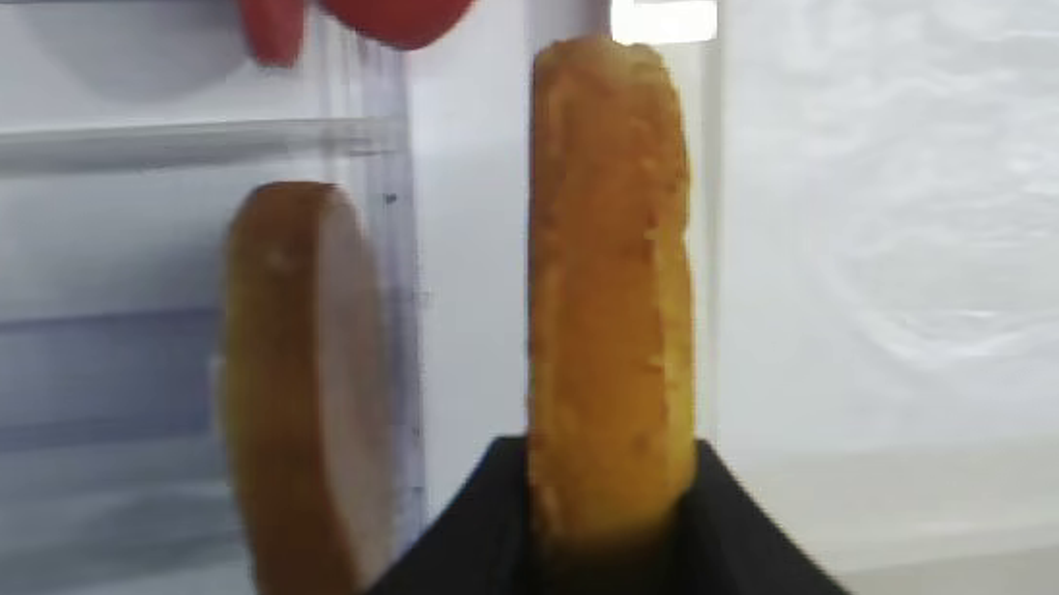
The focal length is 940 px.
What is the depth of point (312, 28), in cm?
25.6
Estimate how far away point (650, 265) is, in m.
0.10
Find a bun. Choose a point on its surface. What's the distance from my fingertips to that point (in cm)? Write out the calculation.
Where the fingertips would meet: pixel (607, 505), depth ≈ 12.1 cm
Bun: pixel (611, 335), depth ≈ 9.9 cm
Ahead = object depth − fingertip depth = 9.9 − 12.1 = -2.2 cm
Right of the fingertips ≈ 0.0 cm
Down from the fingertips ≈ -2.3 cm
Straight-line distance = √(ahead² + right² + down²) = √((-2.2)² + 0.0² + (-2.3)²) = 3.2 cm
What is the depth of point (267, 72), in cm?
25.6
